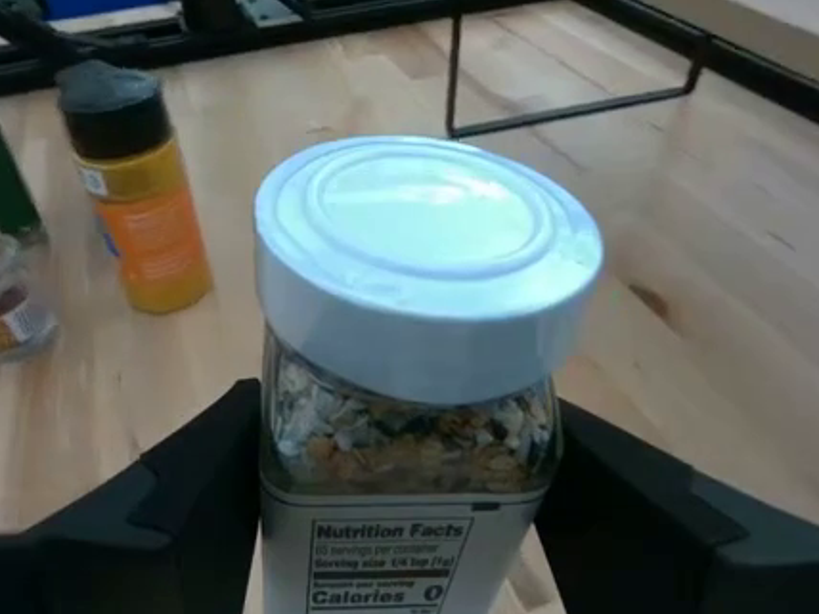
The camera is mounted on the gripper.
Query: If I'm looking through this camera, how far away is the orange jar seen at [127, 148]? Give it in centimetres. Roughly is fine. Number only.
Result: 26
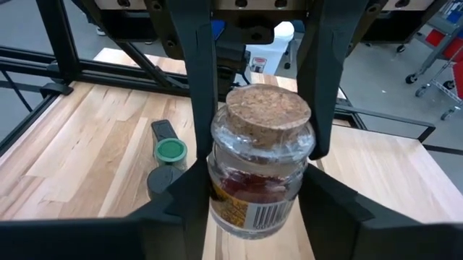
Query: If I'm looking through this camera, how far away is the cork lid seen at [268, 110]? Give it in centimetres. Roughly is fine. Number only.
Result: 8
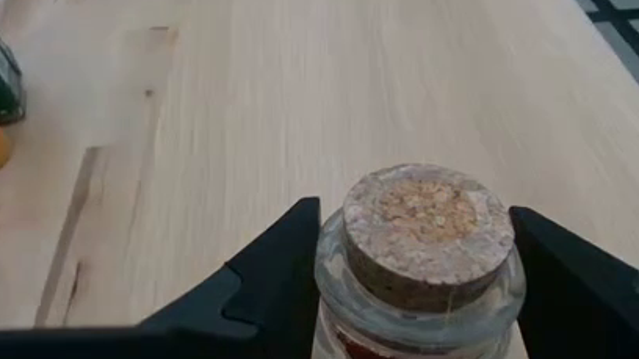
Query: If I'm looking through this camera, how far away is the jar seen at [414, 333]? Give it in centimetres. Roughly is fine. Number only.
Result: 8
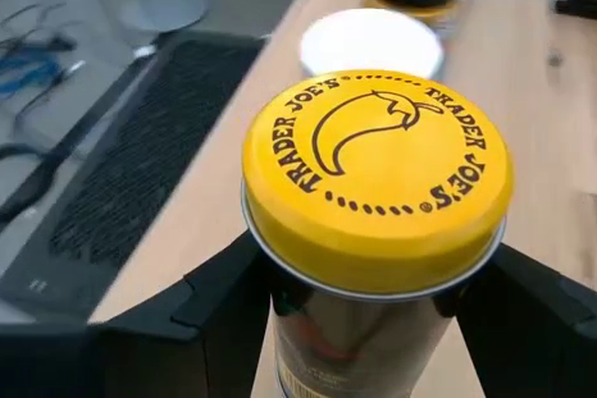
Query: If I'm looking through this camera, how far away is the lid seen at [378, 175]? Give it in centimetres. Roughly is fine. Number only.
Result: 7
